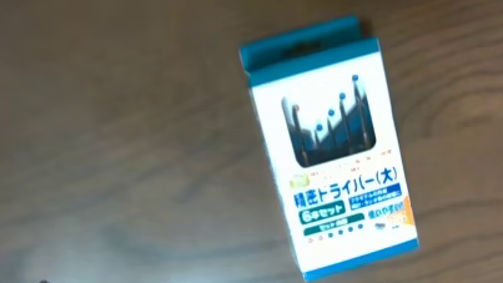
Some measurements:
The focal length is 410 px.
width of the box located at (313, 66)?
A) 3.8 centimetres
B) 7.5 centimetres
B
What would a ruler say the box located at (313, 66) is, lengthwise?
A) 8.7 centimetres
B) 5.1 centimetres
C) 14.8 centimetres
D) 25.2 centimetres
C
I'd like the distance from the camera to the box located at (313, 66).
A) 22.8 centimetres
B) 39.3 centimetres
A
